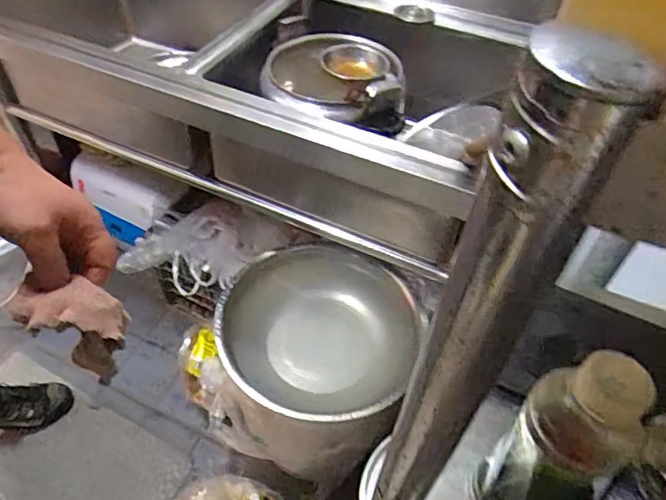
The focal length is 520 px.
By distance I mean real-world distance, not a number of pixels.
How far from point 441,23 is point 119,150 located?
29.98 inches

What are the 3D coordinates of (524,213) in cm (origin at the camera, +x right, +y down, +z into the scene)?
(5.8, -1.1, 16.0)

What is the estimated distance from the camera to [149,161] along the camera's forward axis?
111.2 cm

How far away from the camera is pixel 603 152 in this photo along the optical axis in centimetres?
13.9

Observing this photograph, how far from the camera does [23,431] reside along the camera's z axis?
1.249 meters

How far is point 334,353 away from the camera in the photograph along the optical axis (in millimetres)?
1007

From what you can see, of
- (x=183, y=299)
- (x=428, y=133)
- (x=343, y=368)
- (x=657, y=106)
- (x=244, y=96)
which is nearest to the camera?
(x=657, y=106)

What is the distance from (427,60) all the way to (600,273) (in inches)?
23.90

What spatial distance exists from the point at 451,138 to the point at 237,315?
25.35 inches

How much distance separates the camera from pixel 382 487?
357 mm

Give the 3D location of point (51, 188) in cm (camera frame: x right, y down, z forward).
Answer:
(-24.3, -5.3, 43.9)

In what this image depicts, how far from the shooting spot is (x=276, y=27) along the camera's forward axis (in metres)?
1.107

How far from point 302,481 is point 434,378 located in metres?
1.066

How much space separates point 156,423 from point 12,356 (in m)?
0.481

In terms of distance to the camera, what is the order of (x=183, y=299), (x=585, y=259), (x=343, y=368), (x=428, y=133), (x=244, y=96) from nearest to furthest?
(x=585, y=259), (x=244, y=96), (x=343, y=368), (x=428, y=133), (x=183, y=299)

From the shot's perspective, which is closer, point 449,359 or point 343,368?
point 449,359

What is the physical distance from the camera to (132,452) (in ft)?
4.143

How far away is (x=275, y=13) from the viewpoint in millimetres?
1099

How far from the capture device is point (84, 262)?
0.454 meters

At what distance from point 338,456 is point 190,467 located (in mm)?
447

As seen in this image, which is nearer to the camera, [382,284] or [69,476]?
[382,284]

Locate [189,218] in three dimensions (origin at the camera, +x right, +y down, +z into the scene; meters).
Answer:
(-0.381, -0.083, 1.363)
